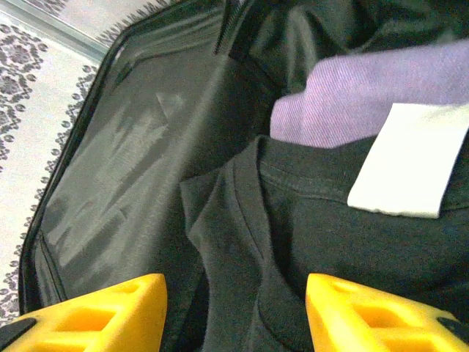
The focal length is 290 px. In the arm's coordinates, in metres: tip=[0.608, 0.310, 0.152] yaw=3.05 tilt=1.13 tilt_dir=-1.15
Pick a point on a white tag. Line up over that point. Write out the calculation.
White tag: pixel (411, 161)
Spot straight below the gripper: (289, 293)
Gap right in the picture ≈ 0.050 m
Gap up in the picture ≈ 0.041 m
Picture right, in the arm's axes = (cos(yaw), sin(yaw)) = (cos(3.05), sin(3.05)) = (-0.996, 0.091)
Picture up, in the arm's axes = (-sin(yaw), cos(yaw)) = (-0.091, -0.996)
Move = gap right * picture right + gap up * picture up = 0.050 * (-0.996, 0.091) + 0.041 * (-0.091, -0.996) = (-0.054, -0.036) m
New position = tip + move = (0.608, 0.310) + (-0.054, -0.036) = (0.554, 0.274) m
Distance to move = sqrt((-0.054)^2 + (-0.036)^2) = 0.065 m
Lined up to begin with (within 0.02 m)? 0.065 >= 0.02, so no
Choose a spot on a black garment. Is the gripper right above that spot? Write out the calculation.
Black garment: pixel (352, 248)
Spot straight below the gripper: (289, 293)
Gap right in the picture ≈ 0.024 m
Gap up in the picture ≈ 0.014 m
Picture right, in the arm's axes = (cos(yaw), sin(yaw)) = (cos(3.05), sin(3.05)) = (-0.996, 0.091)
Picture up, in the arm's axes = (-sin(yaw), cos(yaw)) = (-0.091, -0.996)
Move = gap right * picture right + gap up * picture up = 0.024 * (-0.996, 0.091) + 0.014 * (-0.091, -0.996) = (-0.025, -0.012) m
New position = tip + move = (0.608, 0.310) + (-0.025, -0.012) = (0.583, 0.298) m
Distance to move = sqrt((-0.025)^2 + (-0.012)^2) = 0.028 m
Lined up (within 0.02 m)? 0.028 >= 0.02, so no
